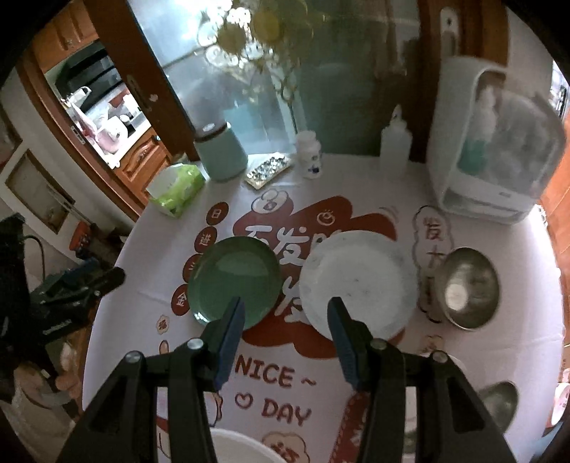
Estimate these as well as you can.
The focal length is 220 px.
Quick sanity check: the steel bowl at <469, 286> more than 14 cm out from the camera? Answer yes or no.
Yes
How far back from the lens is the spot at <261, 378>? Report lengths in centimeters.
The spot at <261, 378> is at a depth of 28 cm.
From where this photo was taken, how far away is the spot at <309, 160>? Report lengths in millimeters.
The spot at <309, 160> appears at a camera distance of 411 mm.
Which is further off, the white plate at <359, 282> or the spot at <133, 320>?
Seen from the camera, of the white plate at <359, 282> and the spot at <133, 320> the further one is the spot at <133, 320>.
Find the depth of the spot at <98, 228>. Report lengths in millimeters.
The spot at <98, 228> sits 1050 mm from the camera.
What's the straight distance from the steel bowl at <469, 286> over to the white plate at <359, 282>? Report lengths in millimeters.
The distance from the steel bowl at <469, 286> to the white plate at <359, 282> is 182 mm.
